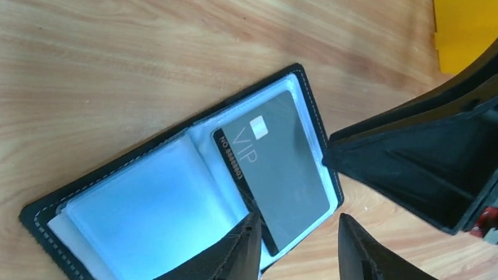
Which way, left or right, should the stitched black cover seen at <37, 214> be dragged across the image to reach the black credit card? Right.
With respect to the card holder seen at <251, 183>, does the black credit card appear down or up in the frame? Up.
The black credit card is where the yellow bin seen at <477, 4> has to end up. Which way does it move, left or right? Left.
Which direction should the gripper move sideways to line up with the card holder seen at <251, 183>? Left.
